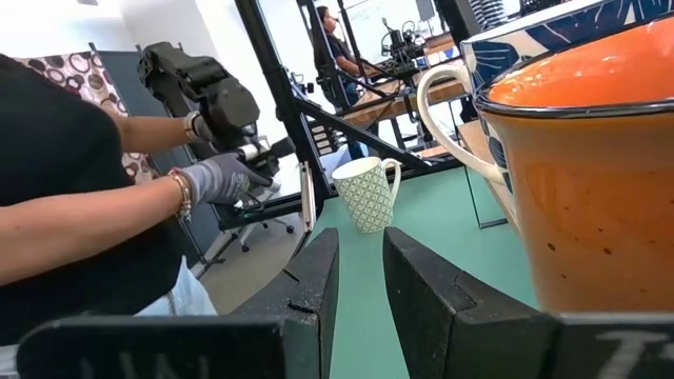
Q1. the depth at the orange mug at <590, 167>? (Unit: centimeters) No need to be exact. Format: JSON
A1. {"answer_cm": 7}

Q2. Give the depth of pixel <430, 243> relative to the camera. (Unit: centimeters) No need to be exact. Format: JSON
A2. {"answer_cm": 48}

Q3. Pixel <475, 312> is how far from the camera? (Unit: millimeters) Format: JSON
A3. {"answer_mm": 59}

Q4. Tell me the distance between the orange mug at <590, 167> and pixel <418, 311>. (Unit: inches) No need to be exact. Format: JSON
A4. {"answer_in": 2}

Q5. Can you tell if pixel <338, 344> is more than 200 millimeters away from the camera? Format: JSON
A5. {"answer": true}

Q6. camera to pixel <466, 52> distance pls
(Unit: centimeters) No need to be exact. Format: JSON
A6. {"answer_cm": 17}

